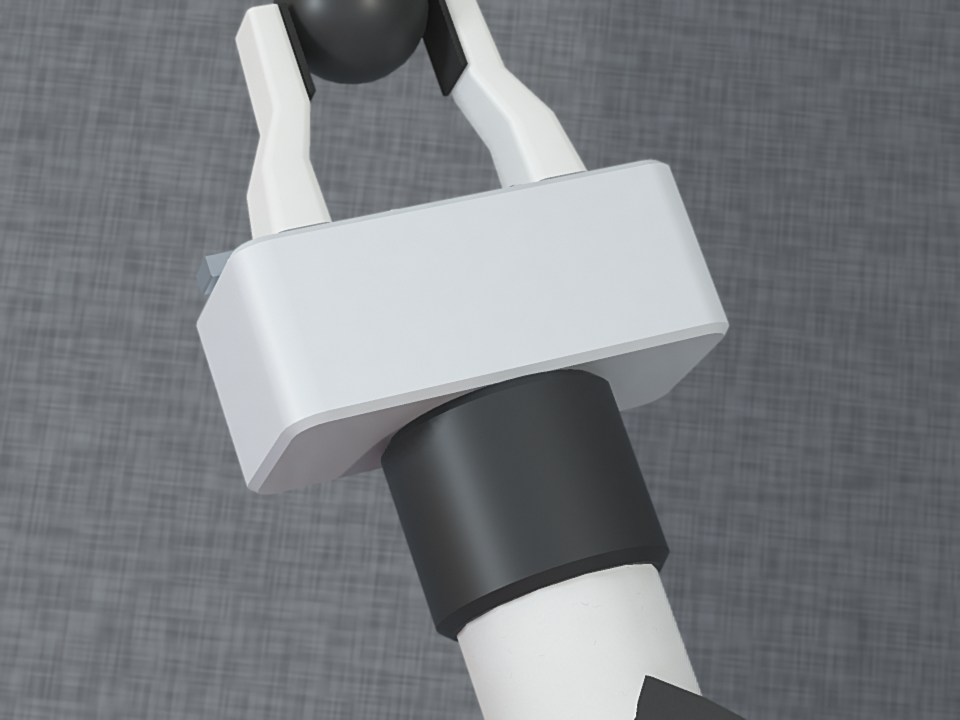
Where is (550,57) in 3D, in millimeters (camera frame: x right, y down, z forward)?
(47, -200, 1673)

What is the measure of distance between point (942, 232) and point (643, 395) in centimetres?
99.4

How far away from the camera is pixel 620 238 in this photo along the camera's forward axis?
2.095 feet

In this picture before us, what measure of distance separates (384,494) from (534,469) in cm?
96.7

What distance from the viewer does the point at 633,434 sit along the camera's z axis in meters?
1.585

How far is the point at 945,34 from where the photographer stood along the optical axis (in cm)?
168.2

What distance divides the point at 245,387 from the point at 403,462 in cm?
4.3

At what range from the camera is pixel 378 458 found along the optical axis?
647 mm

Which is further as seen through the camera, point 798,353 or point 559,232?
point 798,353

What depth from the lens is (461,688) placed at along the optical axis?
1.529m

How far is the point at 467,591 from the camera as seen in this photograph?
608 mm

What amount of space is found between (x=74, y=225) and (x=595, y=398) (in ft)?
3.448

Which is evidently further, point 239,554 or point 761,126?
point 761,126

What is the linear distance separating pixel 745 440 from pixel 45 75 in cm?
51.7

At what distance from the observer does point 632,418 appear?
158.8 cm

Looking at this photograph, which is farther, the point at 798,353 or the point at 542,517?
the point at 798,353

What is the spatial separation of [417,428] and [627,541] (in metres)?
0.058

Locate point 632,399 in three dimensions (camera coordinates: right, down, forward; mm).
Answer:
(41, 11, 677)

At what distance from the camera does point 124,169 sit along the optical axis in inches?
64.69

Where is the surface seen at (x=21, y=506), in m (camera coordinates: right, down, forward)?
(-0.284, 0.091, 1.565)

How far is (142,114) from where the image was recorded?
1657 millimetres

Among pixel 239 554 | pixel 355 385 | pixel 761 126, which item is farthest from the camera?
pixel 761 126

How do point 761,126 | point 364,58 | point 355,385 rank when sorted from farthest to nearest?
point 761,126
point 364,58
point 355,385
